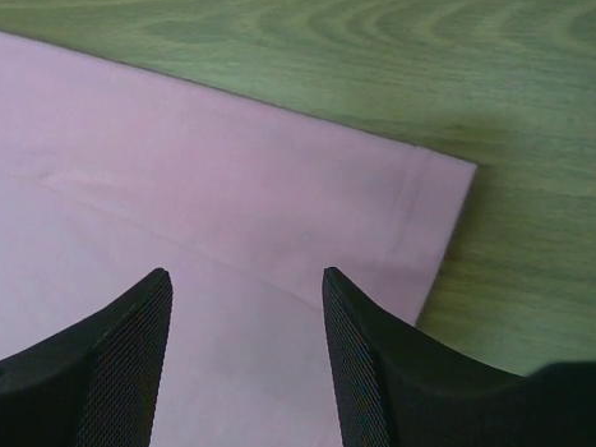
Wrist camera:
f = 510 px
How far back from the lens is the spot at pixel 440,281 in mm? 207 millimetres
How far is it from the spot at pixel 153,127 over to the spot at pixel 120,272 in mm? 77 millimetres
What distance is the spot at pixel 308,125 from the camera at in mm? 214 millimetres
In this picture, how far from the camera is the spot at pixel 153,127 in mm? 237 millimetres
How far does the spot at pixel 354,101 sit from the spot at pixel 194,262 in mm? 105 millimetres
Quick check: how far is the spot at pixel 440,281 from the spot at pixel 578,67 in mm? 92 millimetres
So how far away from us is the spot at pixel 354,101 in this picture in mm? 207 millimetres
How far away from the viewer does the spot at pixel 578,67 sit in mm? 182 millimetres
